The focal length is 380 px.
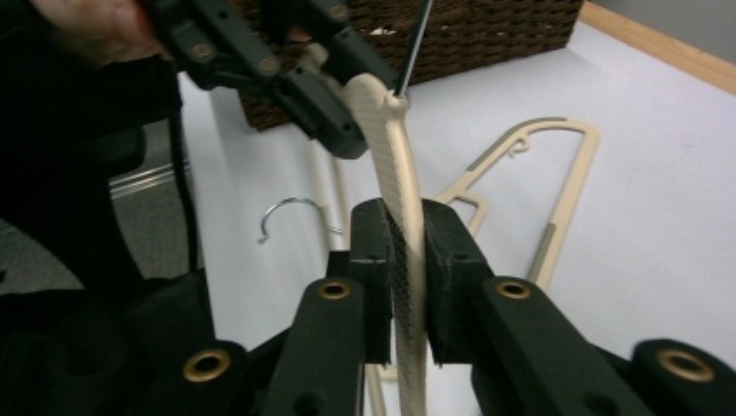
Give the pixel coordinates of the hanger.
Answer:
[398,186]

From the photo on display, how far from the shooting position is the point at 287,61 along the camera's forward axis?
0.33 m

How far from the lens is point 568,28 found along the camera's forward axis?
416 millimetres

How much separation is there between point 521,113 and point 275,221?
25.2cm

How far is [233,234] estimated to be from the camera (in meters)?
0.29

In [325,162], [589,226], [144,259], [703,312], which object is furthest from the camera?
[144,259]

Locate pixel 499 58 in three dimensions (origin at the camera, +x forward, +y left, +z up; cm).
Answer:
(41.3, -14.5, 16.5)

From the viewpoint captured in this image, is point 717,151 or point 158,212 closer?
point 717,151

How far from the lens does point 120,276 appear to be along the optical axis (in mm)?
486

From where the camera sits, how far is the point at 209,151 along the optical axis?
1.182ft

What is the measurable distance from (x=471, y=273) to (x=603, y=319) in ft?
0.66

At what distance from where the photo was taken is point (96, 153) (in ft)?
1.22

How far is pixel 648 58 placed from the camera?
1.346ft

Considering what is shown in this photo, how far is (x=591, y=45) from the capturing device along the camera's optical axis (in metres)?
0.44

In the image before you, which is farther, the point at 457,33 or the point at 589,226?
the point at 457,33

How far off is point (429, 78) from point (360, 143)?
0.29 m

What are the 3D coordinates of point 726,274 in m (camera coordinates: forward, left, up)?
(0.238, -0.228, -0.043)

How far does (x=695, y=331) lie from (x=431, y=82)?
30.8 cm
